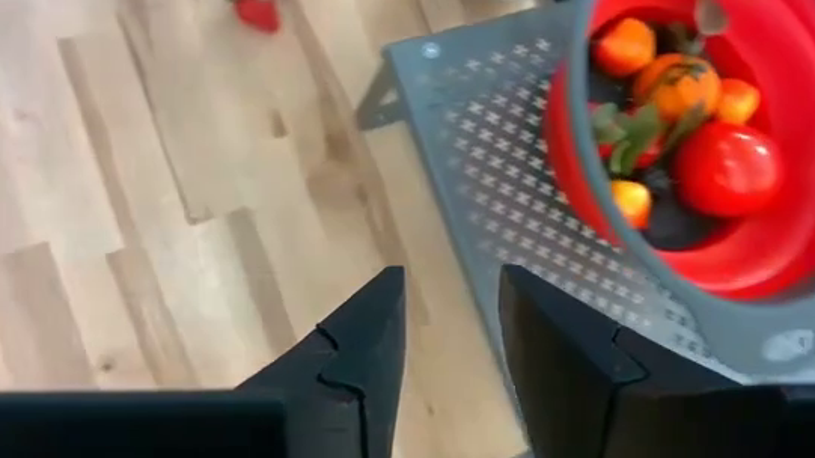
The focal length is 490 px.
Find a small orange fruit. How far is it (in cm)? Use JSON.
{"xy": [624, 47], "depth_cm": 26.6}
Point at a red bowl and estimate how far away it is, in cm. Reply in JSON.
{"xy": [782, 50], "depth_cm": 27.6}
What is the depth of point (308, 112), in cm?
38.5
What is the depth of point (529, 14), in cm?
28.9
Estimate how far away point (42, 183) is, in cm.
33.1
